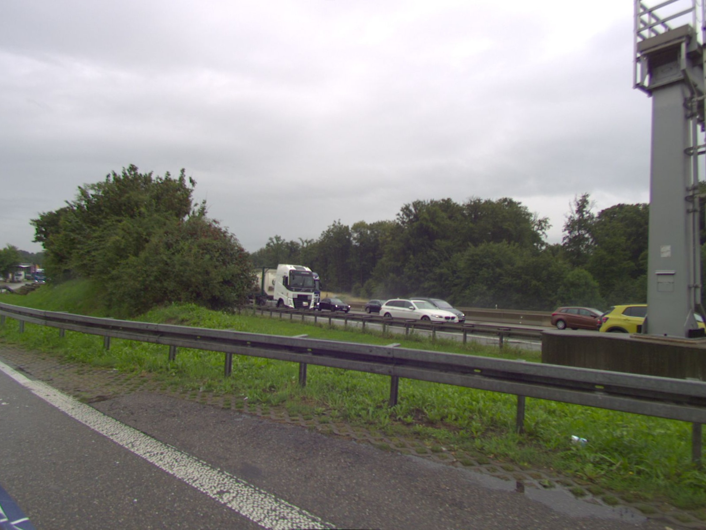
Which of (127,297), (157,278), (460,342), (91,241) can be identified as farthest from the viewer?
(91,241)

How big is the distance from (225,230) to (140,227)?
305 centimetres

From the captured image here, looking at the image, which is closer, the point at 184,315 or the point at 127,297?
the point at 184,315

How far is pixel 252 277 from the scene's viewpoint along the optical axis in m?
14.3

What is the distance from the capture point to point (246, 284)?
1414 cm

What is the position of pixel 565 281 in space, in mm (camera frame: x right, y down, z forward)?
(34135, 2599, 72508)

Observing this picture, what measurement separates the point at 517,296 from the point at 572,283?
9356mm

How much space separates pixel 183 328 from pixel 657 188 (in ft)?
33.4

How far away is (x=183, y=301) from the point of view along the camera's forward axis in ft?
39.5

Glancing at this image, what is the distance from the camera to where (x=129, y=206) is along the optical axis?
15.0m

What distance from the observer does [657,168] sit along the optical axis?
845 cm

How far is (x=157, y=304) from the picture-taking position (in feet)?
41.3

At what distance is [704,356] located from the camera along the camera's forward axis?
738cm

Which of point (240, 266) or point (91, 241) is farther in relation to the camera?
point (91, 241)

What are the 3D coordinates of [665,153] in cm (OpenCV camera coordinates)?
(573, -198, 836)

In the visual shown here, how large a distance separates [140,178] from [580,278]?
70214 mm

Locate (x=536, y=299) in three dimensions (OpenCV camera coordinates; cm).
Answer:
(3114, 572, 7670)

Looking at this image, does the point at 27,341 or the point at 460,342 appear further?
the point at 460,342

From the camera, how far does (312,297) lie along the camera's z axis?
3557 cm

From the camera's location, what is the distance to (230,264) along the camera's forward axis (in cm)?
1394

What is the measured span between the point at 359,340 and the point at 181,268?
24.3ft

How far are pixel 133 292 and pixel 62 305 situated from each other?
375 inches

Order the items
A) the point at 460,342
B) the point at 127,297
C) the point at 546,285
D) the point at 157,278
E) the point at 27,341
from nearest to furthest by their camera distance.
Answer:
the point at 27,341 < the point at 127,297 < the point at 157,278 < the point at 460,342 < the point at 546,285
